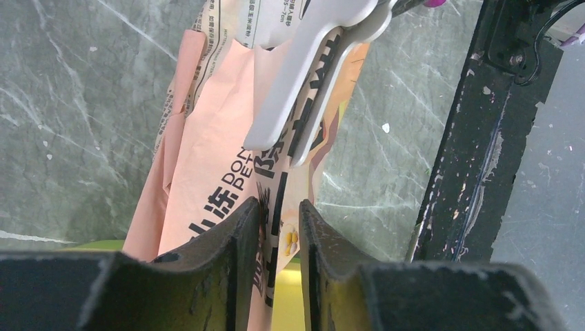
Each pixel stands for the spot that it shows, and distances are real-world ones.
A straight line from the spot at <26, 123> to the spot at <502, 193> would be 19.3 inches long.
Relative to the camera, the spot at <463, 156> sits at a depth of 13.5 inches.
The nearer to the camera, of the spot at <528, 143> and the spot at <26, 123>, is the spot at <26, 123>.
